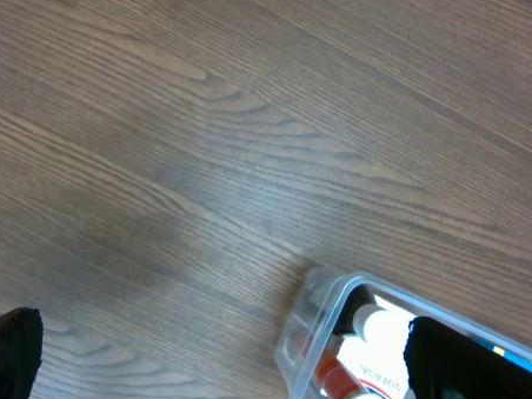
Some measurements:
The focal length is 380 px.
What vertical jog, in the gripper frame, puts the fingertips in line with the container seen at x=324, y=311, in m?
Move the gripper 0.149 metres down.
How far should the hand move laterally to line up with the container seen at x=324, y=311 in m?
Estimate: 0.083 metres right.
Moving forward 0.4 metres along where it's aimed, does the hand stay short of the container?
No.
